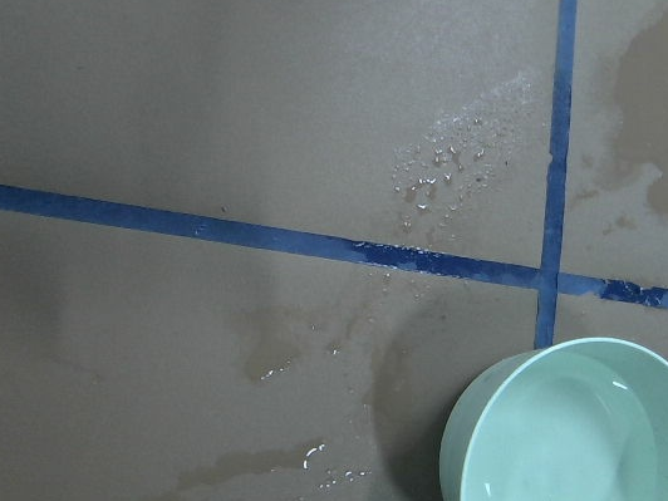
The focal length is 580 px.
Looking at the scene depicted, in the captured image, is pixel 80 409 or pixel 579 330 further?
pixel 579 330

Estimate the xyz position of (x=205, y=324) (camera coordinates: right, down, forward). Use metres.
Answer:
(-0.054, 0.031, 0.243)

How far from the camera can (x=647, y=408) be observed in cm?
26.7

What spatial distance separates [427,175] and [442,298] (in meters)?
0.057

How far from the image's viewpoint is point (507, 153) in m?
0.283

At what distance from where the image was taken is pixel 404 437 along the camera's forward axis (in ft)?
0.857

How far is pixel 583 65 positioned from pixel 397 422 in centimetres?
19.8

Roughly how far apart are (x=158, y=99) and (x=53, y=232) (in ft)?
0.230

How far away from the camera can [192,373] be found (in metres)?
0.241

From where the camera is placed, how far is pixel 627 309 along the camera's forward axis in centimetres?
29.3

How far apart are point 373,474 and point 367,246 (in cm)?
10.0

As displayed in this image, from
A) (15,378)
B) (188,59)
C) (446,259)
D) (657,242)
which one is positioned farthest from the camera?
(657,242)

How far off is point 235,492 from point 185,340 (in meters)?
0.067

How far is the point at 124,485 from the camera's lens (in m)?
0.232

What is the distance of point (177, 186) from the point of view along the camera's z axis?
0.801ft

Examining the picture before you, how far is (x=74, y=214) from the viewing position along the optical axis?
0.767 feet

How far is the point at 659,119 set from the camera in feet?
1.002

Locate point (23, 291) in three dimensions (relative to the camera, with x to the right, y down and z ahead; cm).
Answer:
(-12.3, 1.6, 22.7)

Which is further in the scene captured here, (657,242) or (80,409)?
(657,242)

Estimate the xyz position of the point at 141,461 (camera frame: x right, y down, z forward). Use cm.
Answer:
(-7.8, 8.5, 23.4)

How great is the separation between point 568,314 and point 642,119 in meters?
0.108

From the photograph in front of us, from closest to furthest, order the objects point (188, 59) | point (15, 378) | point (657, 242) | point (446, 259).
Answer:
1. point (15, 378)
2. point (188, 59)
3. point (446, 259)
4. point (657, 242)

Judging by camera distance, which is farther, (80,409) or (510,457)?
(510,457)
